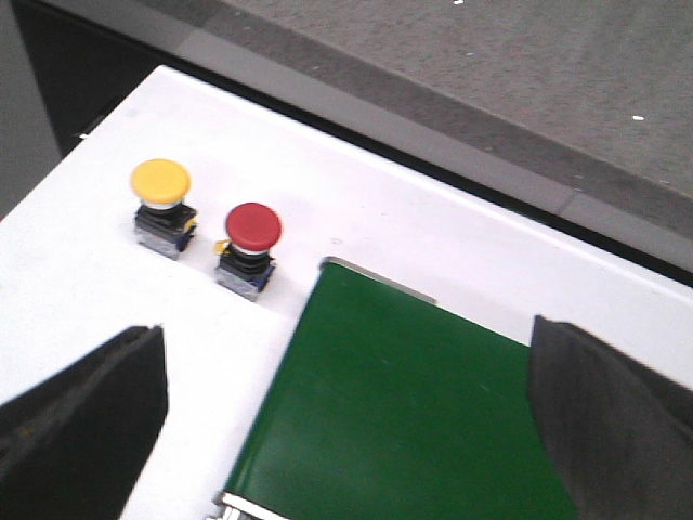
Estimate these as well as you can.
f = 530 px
**Is the width of the red button seen at <253, 226> larger than 3 inches? Write 1 for yes and 0 for no.**
0

**In camera-relative terms, what left/right, up/down and forward/back movement carries the yellow button seen at <159, 181> to the position of the red button seen at <253, 226>?**
Right 2.5 inches, down 1.2 inches, back 0.2 inches

